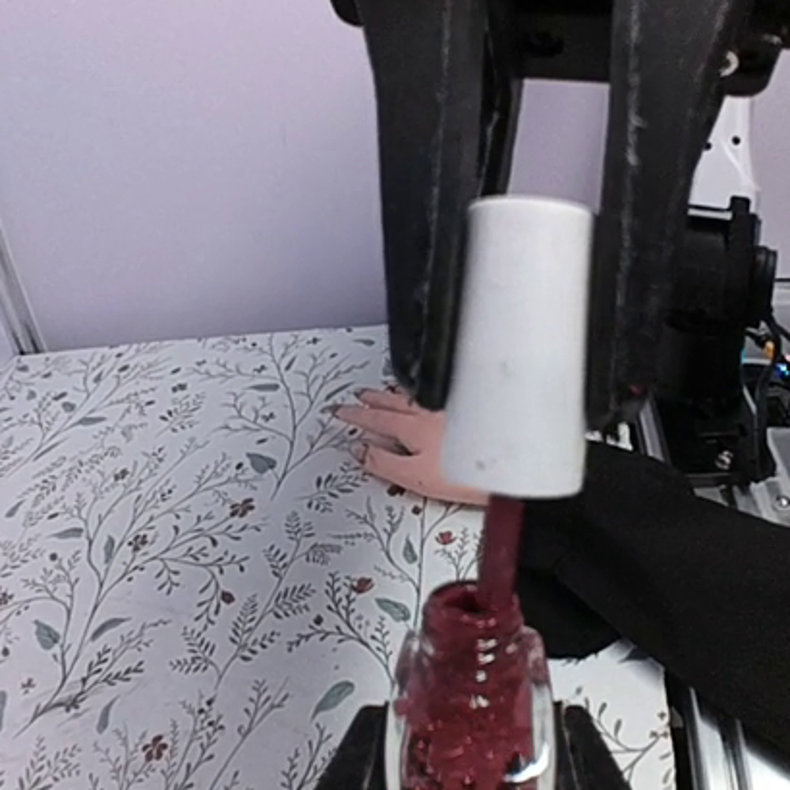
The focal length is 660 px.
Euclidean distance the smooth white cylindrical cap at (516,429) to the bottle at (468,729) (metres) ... 0.036
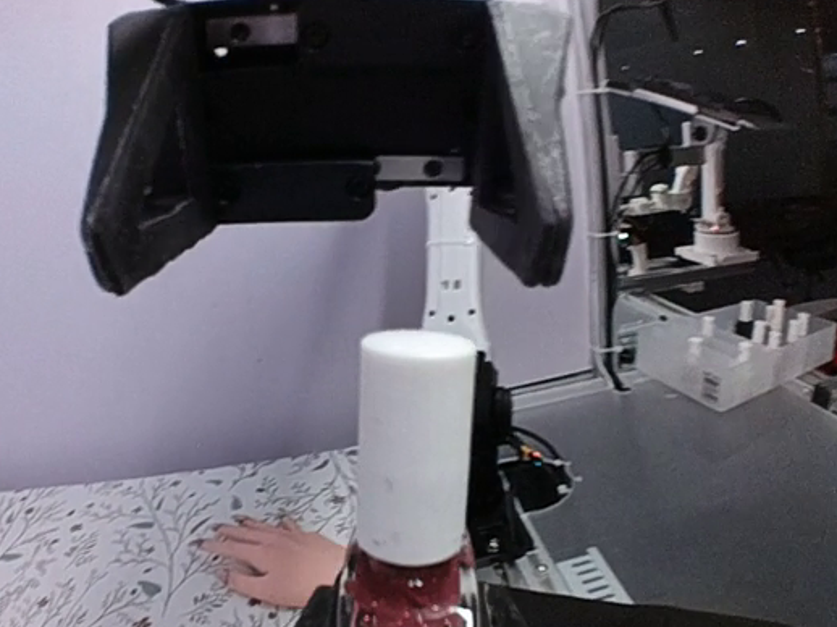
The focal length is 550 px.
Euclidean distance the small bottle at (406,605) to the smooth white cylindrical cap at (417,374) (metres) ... 0.034
